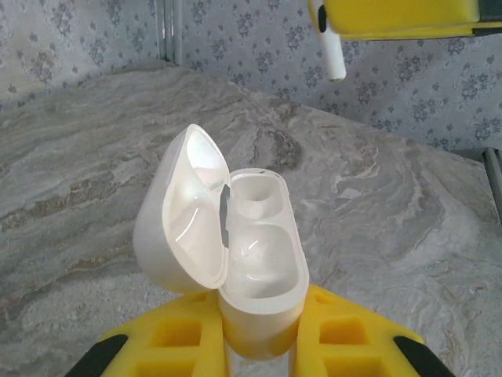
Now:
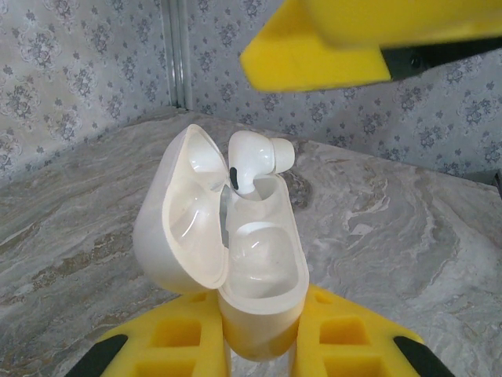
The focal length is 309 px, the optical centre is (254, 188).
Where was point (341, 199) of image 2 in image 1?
[331, 163]
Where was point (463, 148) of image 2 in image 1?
[455, 124]
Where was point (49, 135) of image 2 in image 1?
[23, 74]
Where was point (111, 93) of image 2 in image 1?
[94, 35]
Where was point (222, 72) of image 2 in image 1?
[215, 26]
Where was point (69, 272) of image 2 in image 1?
[41, 215]
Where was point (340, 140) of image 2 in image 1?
[333, 108]
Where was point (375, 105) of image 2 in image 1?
[372, 73]
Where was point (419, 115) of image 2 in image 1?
[415, 86]
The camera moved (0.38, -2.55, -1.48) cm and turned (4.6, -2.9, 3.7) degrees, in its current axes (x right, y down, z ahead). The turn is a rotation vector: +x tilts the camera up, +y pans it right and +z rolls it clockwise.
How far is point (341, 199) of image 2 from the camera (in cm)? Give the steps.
Same point in image 1: (331, 163)
Lens distortion: small
Corrected for the turn = (331, 163) rotated by (-4.6, 2.9, -3.7) degrees = (346, 182)
Shift in y = 182 - 199 = -17 px
Pixels from centre = 182 - 188 = -6 px
Depth = (focal length * move down - pixels from centre * move ahead) / shift = (309 * (-2.55) - (-6) * (-1.48)) / (-17) = (-787.95 - 8.88) / (-17) = -796.83 / (-17) = 46.9 cm
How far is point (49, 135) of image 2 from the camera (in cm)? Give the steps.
Same point in image 1: (23, 74)
Lens distortion: small
Corrected for the turn = (23, 74) rotated by (-4.6, 2.9, -3.7) degrees = (46, 118)
Shift in y = 118 - 135 = -17 px
Pixels from centre = 118 - 188 = -70 px
Depth = (focal length * move down - pixels from centre * move ahead) / shift = (309 * (-2.55) - (-70) * (-1.48)) / (-17) = (-787.95 - 103.6) / (-17) = -891.55 / (-17) = 52.4 cm
